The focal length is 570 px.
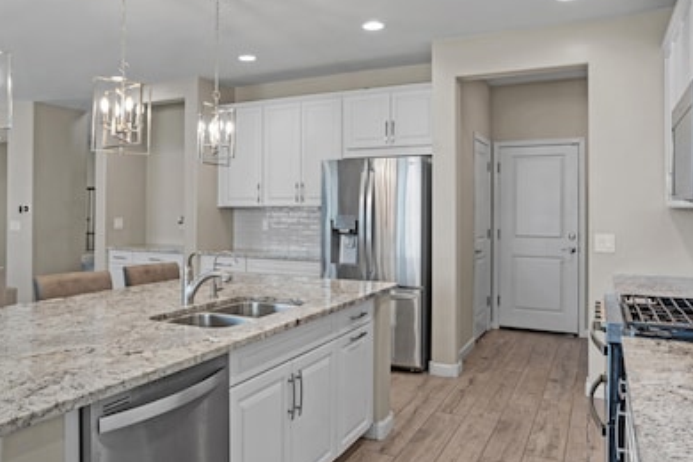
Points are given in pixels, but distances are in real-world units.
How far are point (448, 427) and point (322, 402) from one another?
121 cm

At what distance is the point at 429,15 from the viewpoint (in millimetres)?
3927

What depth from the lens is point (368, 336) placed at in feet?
10.5

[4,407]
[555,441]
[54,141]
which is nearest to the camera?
[4,407]

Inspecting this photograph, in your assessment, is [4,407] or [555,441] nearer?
[4,407]

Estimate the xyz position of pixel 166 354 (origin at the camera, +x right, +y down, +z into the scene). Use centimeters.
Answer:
(-57, 38, 175)

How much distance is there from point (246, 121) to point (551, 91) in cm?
314

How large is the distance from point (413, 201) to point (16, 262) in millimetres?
5216

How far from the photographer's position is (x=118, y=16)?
3871mm

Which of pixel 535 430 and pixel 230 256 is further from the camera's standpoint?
pixel 230 256

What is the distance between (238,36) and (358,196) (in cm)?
161

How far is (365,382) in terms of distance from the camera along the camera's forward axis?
10.4 ft

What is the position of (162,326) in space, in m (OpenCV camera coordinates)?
(-0.71, 0.36, 2.14)

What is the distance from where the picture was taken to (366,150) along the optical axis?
16.6 ft

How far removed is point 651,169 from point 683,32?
3.67ft

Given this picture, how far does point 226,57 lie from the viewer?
16.3ft

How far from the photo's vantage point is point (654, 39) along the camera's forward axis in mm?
3906

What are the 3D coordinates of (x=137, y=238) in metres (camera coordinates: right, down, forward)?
(-2.48, 0.09, 6.54)

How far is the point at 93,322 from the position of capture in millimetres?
2195

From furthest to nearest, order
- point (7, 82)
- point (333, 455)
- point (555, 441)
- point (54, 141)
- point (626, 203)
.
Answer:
point (54, 141)
point (626, 203)
point (555, 441)
point (333, 455)
point (7, 82)

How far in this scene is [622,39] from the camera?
3.99 metres

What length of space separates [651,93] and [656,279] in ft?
4.13

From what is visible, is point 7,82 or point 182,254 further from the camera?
point 182,254
